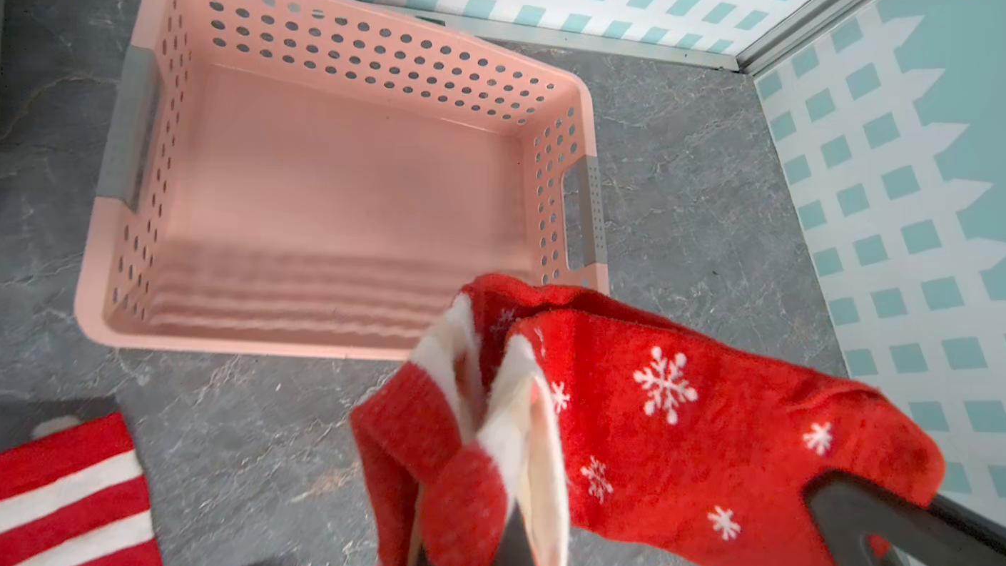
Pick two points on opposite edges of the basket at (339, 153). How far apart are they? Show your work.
Physical span ≈ 29.6 cm
Opposite edges: (108, 140), (604, 246)
Span in pixels = √((604 − 108)² + (246 − 140)²) = 507 px
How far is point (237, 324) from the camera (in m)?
0.31
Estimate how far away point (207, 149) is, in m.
0.33
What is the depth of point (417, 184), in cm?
38.5
